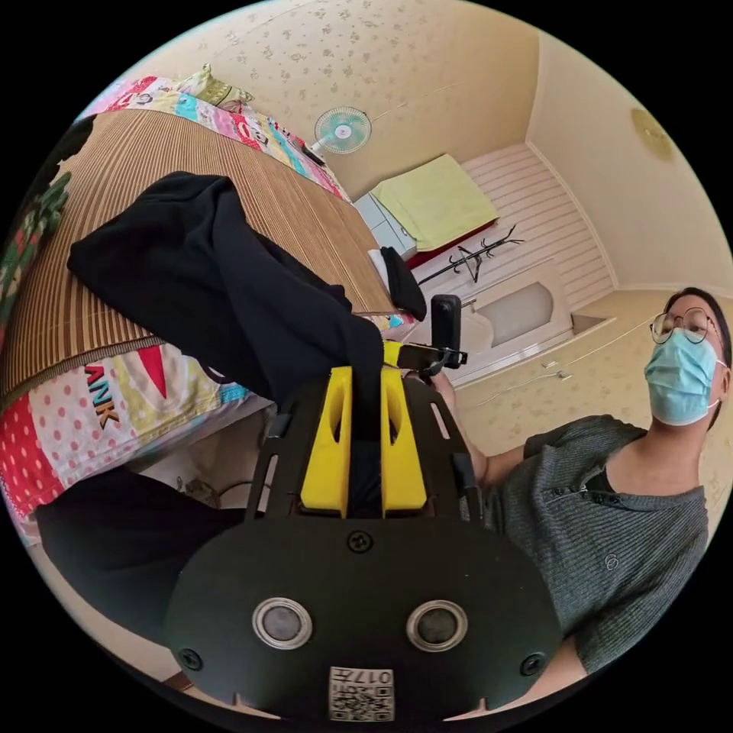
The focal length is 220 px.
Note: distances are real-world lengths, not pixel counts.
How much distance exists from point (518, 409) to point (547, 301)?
219.5 cm

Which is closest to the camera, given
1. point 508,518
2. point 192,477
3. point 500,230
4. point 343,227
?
point 508,518

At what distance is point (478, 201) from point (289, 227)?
3037mm

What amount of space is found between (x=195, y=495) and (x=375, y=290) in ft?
4.40

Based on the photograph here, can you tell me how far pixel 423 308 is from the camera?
150.7 centimetres

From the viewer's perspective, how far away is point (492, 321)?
282.1 centimetres

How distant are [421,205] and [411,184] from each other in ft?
1.31

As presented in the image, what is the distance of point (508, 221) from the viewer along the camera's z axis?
7.647 feet

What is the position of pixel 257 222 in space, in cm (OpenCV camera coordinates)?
(-36.9, -49.9, 54.9)

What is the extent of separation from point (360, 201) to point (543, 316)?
125.38 inches

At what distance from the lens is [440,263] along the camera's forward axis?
9.604 feet

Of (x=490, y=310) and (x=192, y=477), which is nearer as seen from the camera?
(x=192, y=477)

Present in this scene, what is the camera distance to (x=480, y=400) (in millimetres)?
1875

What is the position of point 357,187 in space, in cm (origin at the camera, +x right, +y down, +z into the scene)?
(-17.4, -267.3, 240.2)

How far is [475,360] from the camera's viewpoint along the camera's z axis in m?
3.07

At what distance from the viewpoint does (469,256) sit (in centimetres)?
265.0

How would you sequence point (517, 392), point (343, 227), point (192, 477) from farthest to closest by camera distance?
point (517, 392)
point (343, 227)
point (192, 477)

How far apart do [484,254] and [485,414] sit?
2.43 meters

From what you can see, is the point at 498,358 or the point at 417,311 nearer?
the point at 417,311

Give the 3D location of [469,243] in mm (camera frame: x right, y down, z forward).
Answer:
(1473, -1932, 2664)

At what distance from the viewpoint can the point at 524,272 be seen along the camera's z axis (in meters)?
2.44

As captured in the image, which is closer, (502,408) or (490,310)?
(502,408)
